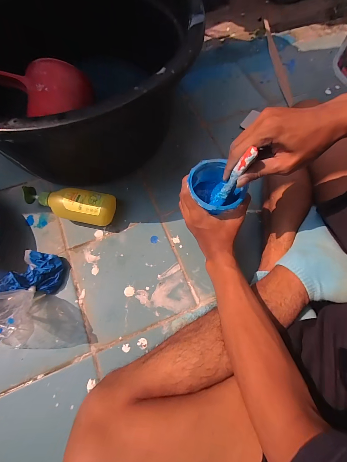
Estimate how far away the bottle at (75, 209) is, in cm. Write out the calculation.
Opposite edges: (23, 194), (115, 212)
Actual span parallel to the image plane ≈ 19.4 cm
Span in pixels = √((115 − 23)² + (212 − 194)²) = 94 px
Focal length ≈ 230 px
Distance from the camera = focal length × actual span / span in pixels = 230 × 19.4 / 94 = 47.5 cm
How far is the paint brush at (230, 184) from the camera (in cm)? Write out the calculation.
Opposite edges: (257, 147), (211, 205)
Actual span parallel to the image plane ≈ 10.1 cm
Span in pixels = √((257 − 211)² + (205 − 147)²) = 74 px
Distance from the camera = focal length × actual span / span in pixels = 230 × 10.1 / 74 = 31.4 cm
